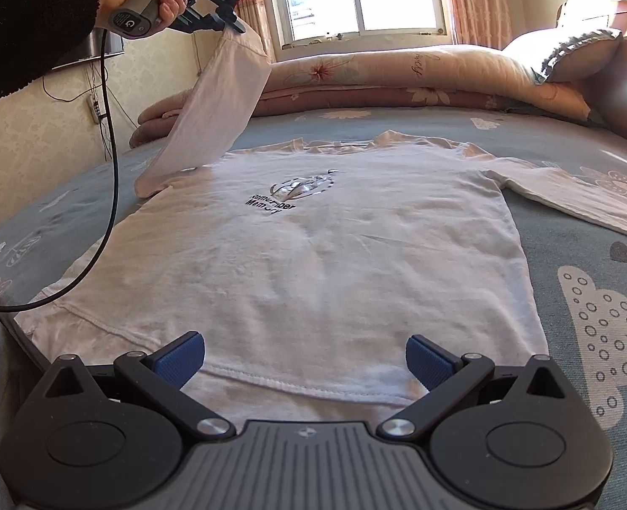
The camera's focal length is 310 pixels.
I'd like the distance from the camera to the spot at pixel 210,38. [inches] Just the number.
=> 89.4
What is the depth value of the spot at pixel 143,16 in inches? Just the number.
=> 7.5
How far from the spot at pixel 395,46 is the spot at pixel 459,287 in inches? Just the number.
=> 101.7
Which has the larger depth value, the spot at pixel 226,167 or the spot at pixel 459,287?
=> spot at pixel 226,167
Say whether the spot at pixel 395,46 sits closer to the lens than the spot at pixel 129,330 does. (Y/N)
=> N
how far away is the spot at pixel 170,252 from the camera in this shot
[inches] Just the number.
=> 11.6
